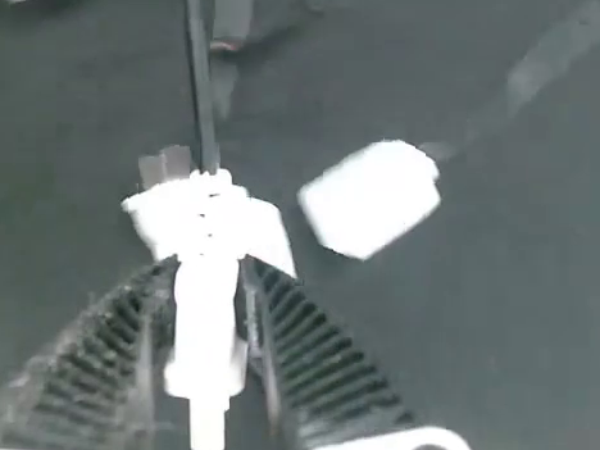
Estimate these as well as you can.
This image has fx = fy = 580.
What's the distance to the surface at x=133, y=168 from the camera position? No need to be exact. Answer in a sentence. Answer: In this image, the depth of the surface at x=133, y=168 is roughly 0.21 meters.
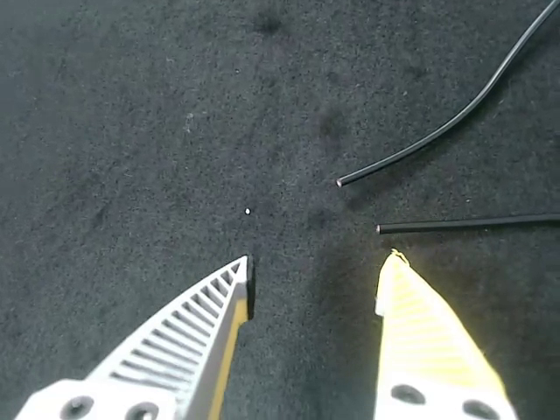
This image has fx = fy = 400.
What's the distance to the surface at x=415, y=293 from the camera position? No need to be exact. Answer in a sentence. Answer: In this image, the depth of the surface at x=415, y=293 is roughly 0.10 meters.
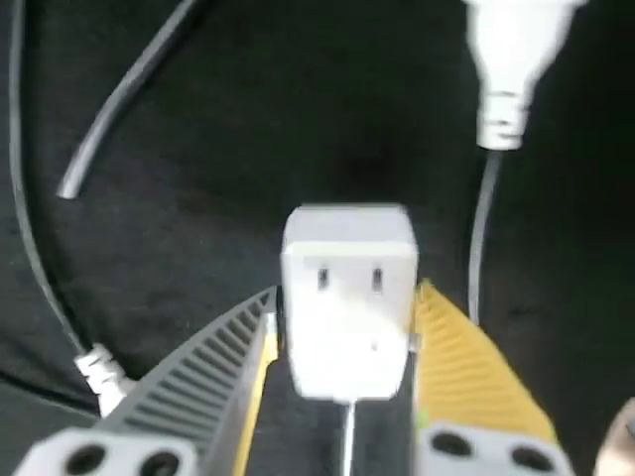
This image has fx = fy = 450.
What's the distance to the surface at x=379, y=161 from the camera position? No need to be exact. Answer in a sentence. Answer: In this image, the depth of the surface at x=379, y=161 is roughly 0.13 meters.
